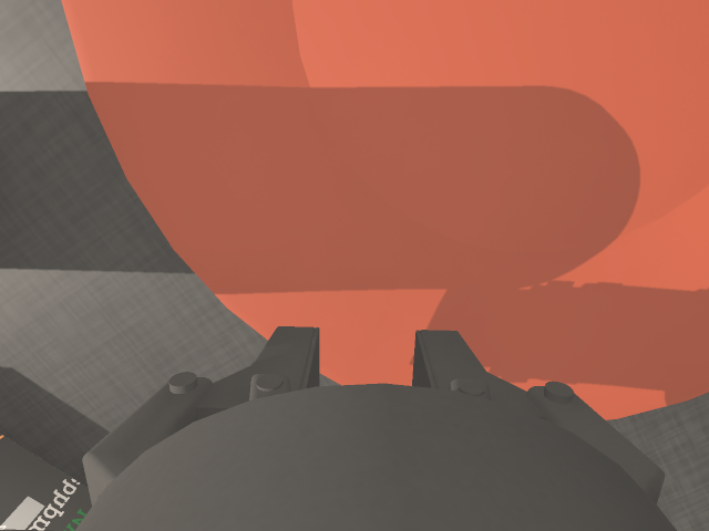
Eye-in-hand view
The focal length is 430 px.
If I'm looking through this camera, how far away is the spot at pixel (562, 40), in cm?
11.7
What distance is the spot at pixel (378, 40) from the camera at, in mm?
117
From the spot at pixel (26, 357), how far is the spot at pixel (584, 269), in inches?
7.5
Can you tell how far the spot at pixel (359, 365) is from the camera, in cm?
13.0
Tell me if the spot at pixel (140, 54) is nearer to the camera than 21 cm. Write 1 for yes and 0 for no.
1
